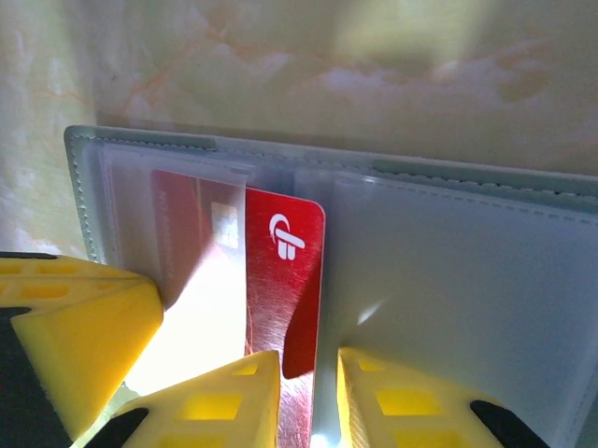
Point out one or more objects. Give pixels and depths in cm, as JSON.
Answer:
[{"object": "red credit card", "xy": [285, 280], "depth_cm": 9.9}, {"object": "grey card holder", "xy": [467, 261], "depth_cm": 7.3}]

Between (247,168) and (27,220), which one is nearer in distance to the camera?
(247,168)

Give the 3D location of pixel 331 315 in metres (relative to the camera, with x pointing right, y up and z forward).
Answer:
(0.008, -0.023, 0.093)

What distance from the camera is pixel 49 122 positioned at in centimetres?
13.1

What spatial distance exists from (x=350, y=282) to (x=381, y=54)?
5.0 centimetres

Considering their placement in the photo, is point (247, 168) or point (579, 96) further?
point (247, 168)

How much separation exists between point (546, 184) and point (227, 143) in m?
0.071

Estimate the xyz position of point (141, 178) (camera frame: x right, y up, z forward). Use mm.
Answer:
(-47, 14, 107)

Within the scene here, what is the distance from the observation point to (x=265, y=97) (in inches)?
3.39

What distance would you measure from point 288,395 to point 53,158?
121mm

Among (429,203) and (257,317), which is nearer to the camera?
(429,203)

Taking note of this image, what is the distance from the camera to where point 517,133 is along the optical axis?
0.212 ft

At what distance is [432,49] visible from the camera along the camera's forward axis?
0.067 m

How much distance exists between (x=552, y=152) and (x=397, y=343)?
5.2 cm

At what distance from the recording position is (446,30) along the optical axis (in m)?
0.065

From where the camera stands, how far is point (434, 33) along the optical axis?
6.6 cm

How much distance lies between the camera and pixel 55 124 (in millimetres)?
130

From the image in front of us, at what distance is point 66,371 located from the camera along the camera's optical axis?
83 mm
